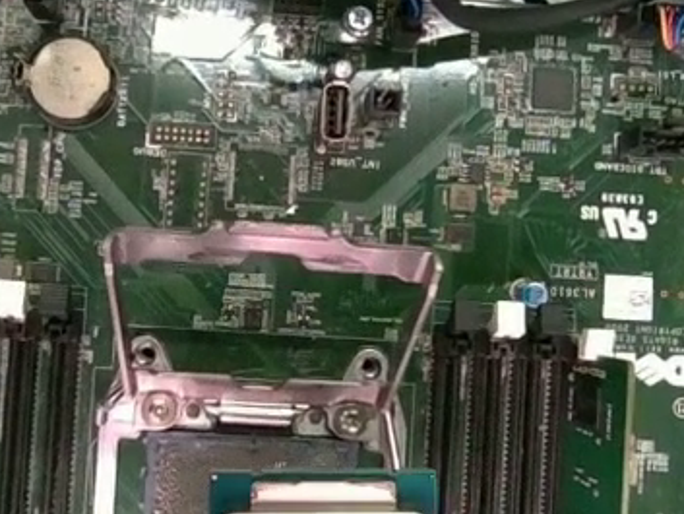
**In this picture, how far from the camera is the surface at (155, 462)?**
The surface at (155, 462) sits about 18.4 centimeters away.

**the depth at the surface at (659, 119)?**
Around 20.8 centimeters.

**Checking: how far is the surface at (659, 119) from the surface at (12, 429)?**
That's roughly 18.3 centimeters.

